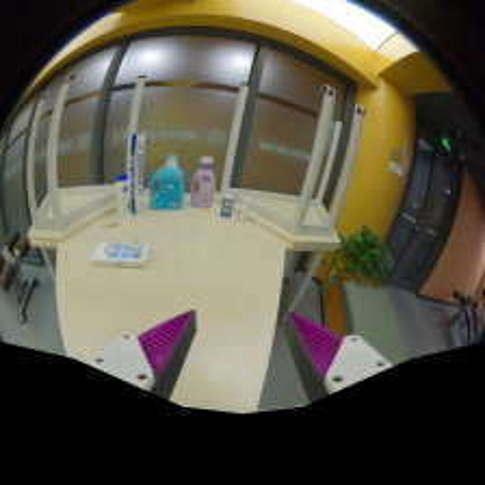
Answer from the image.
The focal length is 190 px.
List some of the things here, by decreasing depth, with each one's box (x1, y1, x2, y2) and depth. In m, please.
1. green potted plant: [329, 225, 388, 290]; 1.156 m
2. purple detergent bottle: [191, 156, 217, 208]; 0.924 m
3. small white bottle: [238, 197, 249, 223]; 0.915 m
4. blue detergent bottle: [149, 154, 184, 210]; 0.838 m
5. small white bottle: [117, 175, 132, 219]; 0.718 m
6. blue toothpaste box: [128, 134, 145, 214]; 0.642 m

